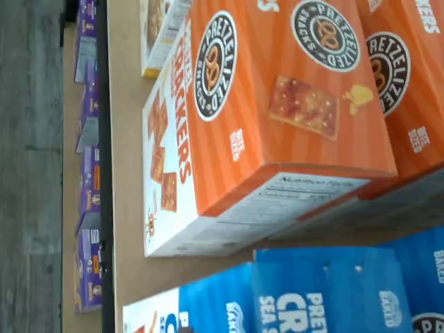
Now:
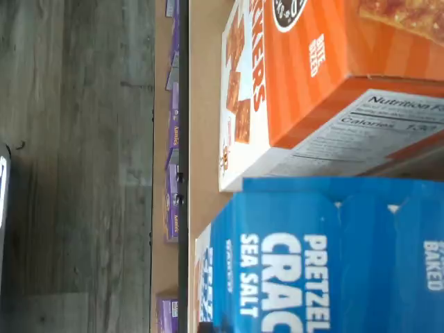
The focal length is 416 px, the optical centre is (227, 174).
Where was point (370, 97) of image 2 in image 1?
[280, 177]
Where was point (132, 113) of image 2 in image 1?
[38, 177]
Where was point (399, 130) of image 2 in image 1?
[303, 199]
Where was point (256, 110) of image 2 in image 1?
[182, 183]
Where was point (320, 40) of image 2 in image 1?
[239, 133]
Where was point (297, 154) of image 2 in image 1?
[221, 221]
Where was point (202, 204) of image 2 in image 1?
[128, 271]
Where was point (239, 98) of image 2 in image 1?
[165, 171]
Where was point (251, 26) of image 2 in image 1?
[174, 109]
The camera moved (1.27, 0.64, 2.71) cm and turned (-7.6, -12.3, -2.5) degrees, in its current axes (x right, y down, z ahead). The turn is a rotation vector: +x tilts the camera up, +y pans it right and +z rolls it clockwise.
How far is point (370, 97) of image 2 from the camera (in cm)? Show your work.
Match in image 1: (280, 177)
Lens distortion: small
Corrected for the turn = (280, 177) rotated by (7.6, 12.3, 2.5) degrees = (377, 125)
Disparity in y = 125 - 97 = 28 px
Pixels from centre = 125 - 174 = -49 px
Depth = (focal length * move down - pixels from centre * move ahead) / disparity = (416 * 0.64 - (-49) * 2.71) / 28 = (266.24 - (-132.79)) / 28 = 399.03 / 28 = 14.3 cm
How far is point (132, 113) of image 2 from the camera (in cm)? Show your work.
Match in image 1: (38, 177)
Lens distortion: small
Corrected for the turn = (38, 177) rotated by (7.6, 12.3, 2.5) degrees = (138, 117)
Disparity in x = 138 - 132 = 6 px, too small to triangulate
Depth by eye ~ 107.9 cm
